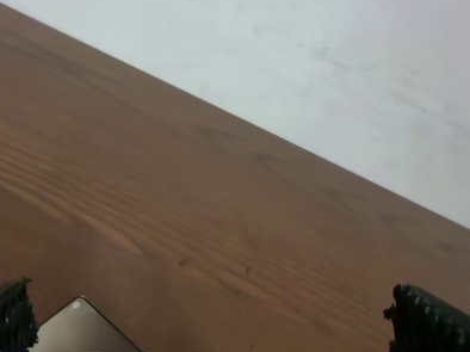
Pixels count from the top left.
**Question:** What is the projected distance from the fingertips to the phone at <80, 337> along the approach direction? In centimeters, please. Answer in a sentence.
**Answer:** Projected onto the approach axis, the distance from the fingertips to the phone at <80, 337> comes to 9.3 cm.

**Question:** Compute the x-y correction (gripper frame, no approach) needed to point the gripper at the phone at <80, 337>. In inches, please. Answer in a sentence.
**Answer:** To center the phone at <80, 337> on the tool axis, the gripper moves 3.3 in left and 4.7 in down.

